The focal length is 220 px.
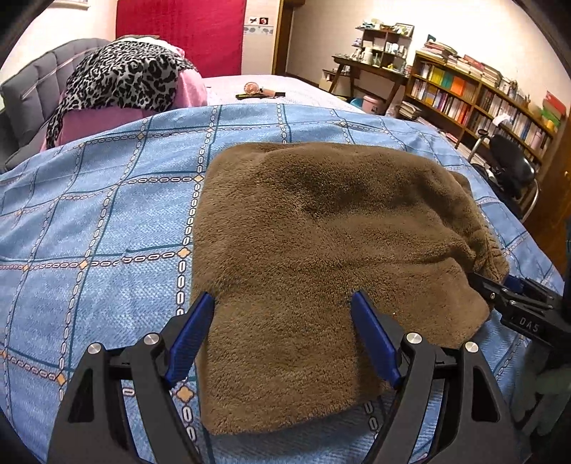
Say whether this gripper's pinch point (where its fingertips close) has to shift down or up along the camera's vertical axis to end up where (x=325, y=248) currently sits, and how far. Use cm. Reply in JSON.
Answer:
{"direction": "up", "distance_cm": 2.7}

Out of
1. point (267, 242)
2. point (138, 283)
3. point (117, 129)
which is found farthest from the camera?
point (117, 129)

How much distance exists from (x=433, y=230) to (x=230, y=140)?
1.017 feet

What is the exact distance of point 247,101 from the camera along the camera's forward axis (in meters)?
1.109

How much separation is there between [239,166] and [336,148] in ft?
0.298

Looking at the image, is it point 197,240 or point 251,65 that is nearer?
point 197,240

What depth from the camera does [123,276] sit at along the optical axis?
16.9cm

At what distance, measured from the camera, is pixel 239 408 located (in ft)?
0.281

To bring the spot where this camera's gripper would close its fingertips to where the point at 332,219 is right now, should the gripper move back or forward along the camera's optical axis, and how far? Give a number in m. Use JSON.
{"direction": "forward", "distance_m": 0.023}

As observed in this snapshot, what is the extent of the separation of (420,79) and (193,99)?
228.5cm

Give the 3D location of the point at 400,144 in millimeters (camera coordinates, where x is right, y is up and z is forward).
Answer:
(260, 202, 402)

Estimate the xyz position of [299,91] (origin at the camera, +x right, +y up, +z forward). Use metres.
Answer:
(0.137, 1.109, 1.418)

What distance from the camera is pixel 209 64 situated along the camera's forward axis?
215.3cm

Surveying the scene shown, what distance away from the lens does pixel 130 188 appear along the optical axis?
0.244 m

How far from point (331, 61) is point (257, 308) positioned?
4258 millimetres

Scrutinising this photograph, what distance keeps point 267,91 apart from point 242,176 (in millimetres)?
1320

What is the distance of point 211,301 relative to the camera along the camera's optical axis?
0.111 metres

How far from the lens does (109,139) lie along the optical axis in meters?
0.278

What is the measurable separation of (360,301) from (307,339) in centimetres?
3.4

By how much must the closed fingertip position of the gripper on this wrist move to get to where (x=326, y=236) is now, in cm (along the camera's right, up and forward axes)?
(2.9, 3.5, 1.2)

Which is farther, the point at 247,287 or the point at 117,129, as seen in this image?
the point at 117,129

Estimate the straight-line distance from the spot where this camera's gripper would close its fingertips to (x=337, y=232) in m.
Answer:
0.055

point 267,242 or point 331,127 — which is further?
point 331,127

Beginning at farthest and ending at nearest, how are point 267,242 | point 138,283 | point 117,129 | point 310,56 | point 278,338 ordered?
point 310,56
point 117,129
point 138,283
point 267,242
point 278,338

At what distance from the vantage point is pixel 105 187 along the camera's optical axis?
240 millimetres

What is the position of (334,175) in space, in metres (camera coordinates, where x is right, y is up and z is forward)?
(0.042, 0.048, 0.165)

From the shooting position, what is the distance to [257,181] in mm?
157
